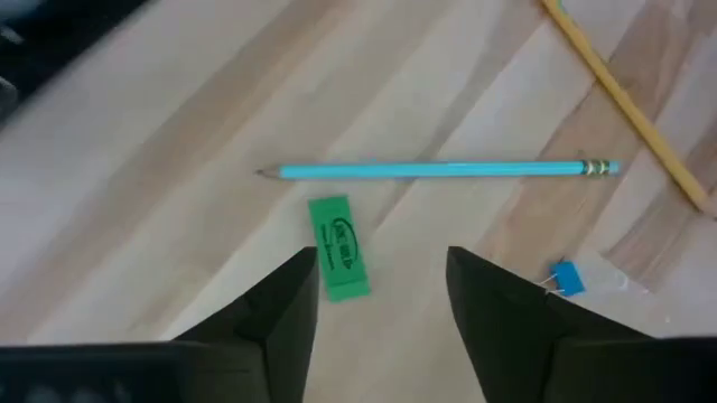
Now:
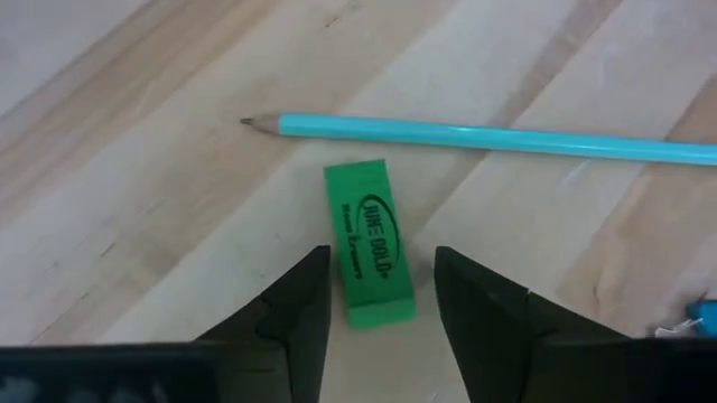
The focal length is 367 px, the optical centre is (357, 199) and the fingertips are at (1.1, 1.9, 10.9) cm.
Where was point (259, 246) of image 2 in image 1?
[271, 252]
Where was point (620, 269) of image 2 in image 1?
[506, 246]
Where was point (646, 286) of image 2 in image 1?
[524, 256]
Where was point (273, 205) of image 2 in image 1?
[279, 224]
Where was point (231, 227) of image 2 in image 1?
[253, 241]
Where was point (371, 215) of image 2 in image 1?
[339, 230]
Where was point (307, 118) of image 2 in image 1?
[297, 167]
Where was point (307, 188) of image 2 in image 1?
[299, 214]
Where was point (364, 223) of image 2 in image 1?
[334, 236]
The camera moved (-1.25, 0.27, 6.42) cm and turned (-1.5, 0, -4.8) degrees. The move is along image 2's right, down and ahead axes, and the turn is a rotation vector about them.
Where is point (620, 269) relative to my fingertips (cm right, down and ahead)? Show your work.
Same point in image 1: (506, 246)
Lens distortion: small
Without the rotation = (506, 246) rotated by (1.5, 0, 4.8) degrees = (501, 249)
Disparity in x = 501 - 620 = -119 px
Pixels from centre = 501 - 357 = 144 px
Depth = (focal length * move right - pixels from centre * move ahead) / disparity = (367 * (-1.25) - 144 * 6.42) / (-119) = (-458.75 - 924.48) / (-119) = -1383.23 / (-119) = 11.6 cm
Right of the camera = (x - centre x) * depth / focal length = (620 - 357) * 11.6 / 367 = 8.3 cm
Down from the camera = (y - centre y) * depth / focal length = (269 - 199) * 11.6 / 367 = 2.2 cm
Offset = (right, down, depth) - fingertips = (8.3, 2.2, 11.6) - (1.1, 1.9, 10.9) = (7.2, 0.3, 0.7) cm
Between the fingers? no
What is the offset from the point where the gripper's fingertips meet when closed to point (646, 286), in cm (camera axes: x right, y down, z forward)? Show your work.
Same point in image 1: (524, 256)
Lens distortion: small
Without the rotation = (524, 256) rotated by (1.5, 0, 4.8) degrees = (518, 260)
Disparity in x = 518 - 646 = -128 px
Pixels from centre = 518 - 357 = 161 px
Depth = (focal length * move right - pixels from centre * move ahead) / disparity = (367 * (-1.25) - 161 * 6.42) / (-128) = (-458.75 - 1033.62) / (-128) = -1492.37 / (-128) = 11.7 cm
Right of the camera ≈ 9.4 cm
Down from the camera ≈ 2.8 cm
Offset = (right, down, depth) - fingertips = (9.4, 2.8, 11.7) - (1.1, 1.9, 10.9) = (8.3, 0.9, 0.8) cm
Between the fingers? no
